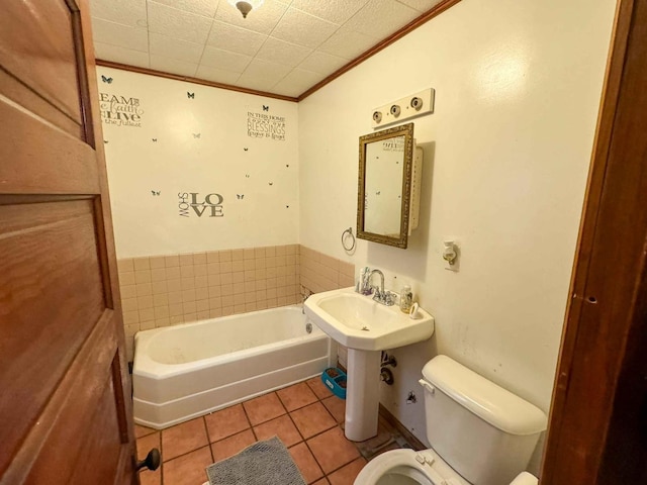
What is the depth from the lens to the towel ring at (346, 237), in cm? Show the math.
Opposite edges: (345, 229), (351, 251)
True size across the view ≈ 17.2 cm
Apparent size = √((351 - 345)² + (251 - 229)²) = 23 px
Focal length ≈ 290 px
Depth = focal length · true size / apparent size = 290 · 17.2 / 23 = 216.9 cm
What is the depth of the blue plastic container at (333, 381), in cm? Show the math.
Opposite edges: (337, 367), (337, 397)
True size across the view ≈ 23.0 cm
Apparent size = 397 - 367 = 30 px
Depth = focal length · true size / apparent size = 290 · 23.0 / 30 = 222.3 cm
